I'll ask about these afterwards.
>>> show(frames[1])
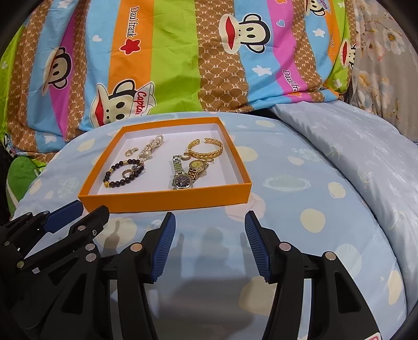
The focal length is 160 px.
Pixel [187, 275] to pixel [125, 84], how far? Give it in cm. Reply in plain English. distance from pixel [187, 275] to pixel [125, 84] is roughly 49 centimetres
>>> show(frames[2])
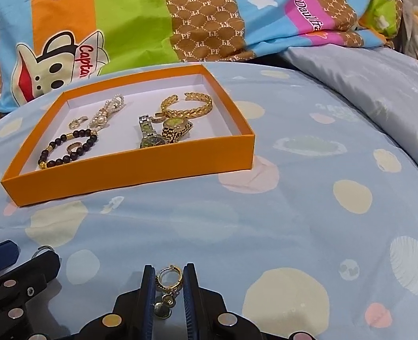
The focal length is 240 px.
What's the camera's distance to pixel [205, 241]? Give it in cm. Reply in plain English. The camera's distance to pixel [205, 241] comes out to 14 centimetres.
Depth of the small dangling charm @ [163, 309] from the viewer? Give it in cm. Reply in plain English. Along the camera's viewing axis, the small dangling charm @ [163, 309] is 10 centimetres out.
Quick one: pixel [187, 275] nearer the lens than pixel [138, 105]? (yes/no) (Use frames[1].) yes
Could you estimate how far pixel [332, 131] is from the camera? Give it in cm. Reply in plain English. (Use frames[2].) As far as I can tell, pixel [332, 131] is 24 centimetres from the camera.
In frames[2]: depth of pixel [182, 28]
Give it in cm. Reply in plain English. In camera coordinates, pixel [182, 28] has a depth of 44 centimetres.
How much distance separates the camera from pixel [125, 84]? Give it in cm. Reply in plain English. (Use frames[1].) The depth at pixel [125, 84] is 37 centimetres.
